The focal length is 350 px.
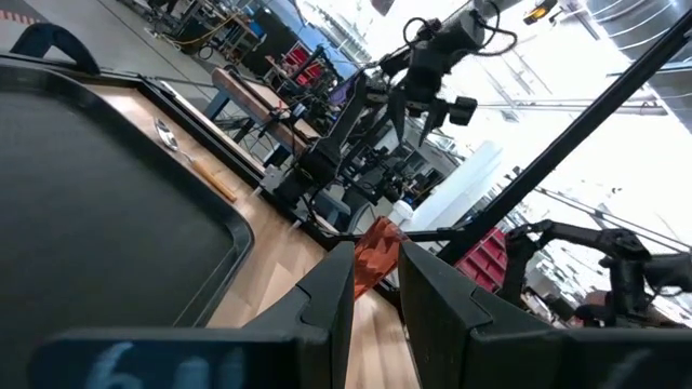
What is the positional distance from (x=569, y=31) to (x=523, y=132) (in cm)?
156.1

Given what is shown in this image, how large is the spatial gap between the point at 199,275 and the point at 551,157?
71.0 cm

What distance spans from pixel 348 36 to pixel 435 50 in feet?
14.99

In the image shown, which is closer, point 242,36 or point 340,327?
point 340,327

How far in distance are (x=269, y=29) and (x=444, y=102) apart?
4.69 meters

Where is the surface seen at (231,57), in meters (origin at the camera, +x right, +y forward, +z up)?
(-1.578, 4.725, 1.898)

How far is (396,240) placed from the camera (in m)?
0.61

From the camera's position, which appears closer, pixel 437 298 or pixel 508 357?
pixel 508 357

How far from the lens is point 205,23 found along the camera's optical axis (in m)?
4.69

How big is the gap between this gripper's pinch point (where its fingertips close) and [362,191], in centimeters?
192.0

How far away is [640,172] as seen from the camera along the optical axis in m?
3.62

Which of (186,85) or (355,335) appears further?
(186,85)

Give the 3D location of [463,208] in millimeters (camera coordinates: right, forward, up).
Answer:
(1531, 4665, -137)

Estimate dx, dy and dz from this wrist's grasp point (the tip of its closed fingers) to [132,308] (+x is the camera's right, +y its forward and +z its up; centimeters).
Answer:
(-19.5, 18.7, -7.6)

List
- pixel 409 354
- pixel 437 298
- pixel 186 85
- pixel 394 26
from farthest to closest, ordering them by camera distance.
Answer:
pixel 394 26 → pixel 186 85 → pixel 409 354 → pixel 437 298

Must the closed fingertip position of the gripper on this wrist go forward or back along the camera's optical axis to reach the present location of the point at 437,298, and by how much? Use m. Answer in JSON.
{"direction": "back", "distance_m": 0.037}

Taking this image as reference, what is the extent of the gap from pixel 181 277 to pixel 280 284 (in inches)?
6.68

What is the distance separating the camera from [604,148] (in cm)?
388.5

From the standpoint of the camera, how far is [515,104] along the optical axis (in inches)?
188.71

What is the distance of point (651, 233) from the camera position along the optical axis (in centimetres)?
381.0

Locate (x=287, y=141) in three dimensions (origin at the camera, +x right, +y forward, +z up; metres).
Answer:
(-0.315, 1.801, 0.291)

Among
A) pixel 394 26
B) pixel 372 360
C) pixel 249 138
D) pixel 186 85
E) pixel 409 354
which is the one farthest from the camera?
pixel 394 26

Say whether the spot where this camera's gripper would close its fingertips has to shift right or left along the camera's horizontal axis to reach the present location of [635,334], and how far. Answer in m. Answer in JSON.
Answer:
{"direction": "right", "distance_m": 0.020}

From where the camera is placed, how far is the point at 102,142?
0.46 meters

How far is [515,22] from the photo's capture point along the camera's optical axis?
3.86m

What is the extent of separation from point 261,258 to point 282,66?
455.4cm

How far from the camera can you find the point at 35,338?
225mm
